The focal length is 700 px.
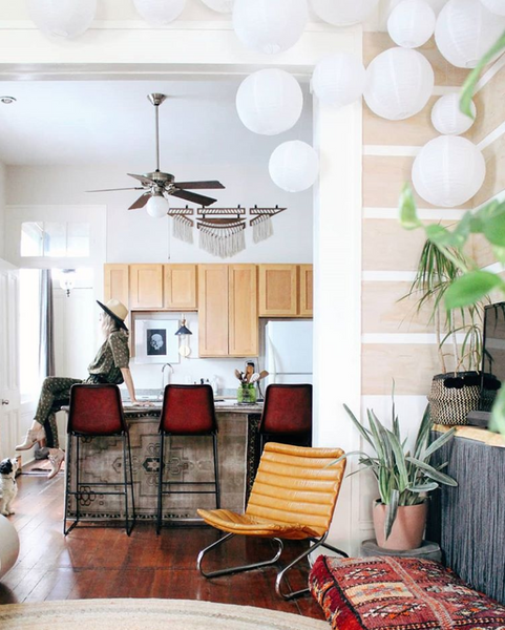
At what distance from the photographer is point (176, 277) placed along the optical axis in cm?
789

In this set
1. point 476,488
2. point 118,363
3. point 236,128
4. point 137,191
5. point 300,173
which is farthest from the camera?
point 137,191

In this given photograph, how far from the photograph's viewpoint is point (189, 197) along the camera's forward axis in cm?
620

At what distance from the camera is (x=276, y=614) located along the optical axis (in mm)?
3195

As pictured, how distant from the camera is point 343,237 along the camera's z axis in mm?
3816

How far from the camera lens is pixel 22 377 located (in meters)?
8.62

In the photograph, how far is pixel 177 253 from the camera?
817 cm

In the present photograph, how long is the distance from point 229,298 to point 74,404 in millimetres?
3291

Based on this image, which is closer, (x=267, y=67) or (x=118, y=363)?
(x=267, y=67)

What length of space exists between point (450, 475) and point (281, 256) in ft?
16.9

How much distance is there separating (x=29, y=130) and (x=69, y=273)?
75.5 inches

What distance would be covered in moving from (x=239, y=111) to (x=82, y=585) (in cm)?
258

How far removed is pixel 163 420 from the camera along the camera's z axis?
484cm

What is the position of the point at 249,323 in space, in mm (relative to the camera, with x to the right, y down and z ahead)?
(-35, 100, 7883)

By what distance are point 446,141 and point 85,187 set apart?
18.7ft

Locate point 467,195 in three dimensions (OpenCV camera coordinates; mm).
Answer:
(1045, -579, 3406)

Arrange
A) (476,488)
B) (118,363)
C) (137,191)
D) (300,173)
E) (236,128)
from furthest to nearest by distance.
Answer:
(137,191)
(236,128)
(118,363)
(300,173)
(476,488)

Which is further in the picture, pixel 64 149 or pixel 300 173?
pixel 64 149

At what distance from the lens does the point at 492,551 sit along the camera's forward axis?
2.78m

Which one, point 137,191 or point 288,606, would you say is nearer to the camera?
point 288,606

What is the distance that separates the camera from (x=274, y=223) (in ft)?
27.1

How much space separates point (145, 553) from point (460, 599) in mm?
2260

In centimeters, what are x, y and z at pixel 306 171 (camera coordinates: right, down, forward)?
(28, -74, 363)
